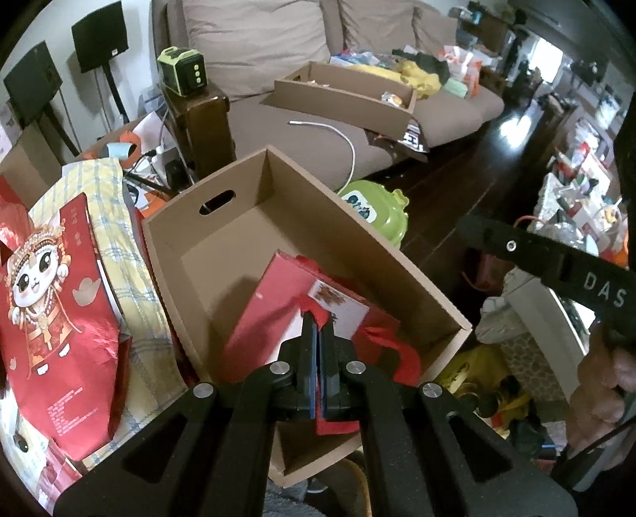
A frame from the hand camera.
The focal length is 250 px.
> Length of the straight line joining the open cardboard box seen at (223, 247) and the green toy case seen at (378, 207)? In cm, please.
34.9 centimeters.
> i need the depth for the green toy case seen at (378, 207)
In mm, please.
546 millimeters.
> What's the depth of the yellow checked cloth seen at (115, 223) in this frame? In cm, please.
18.9 centimeters.
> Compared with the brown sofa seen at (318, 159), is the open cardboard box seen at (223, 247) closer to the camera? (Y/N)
Y.
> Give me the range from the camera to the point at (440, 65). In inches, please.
30.1 inches.
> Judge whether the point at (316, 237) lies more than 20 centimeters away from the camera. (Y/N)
Y.
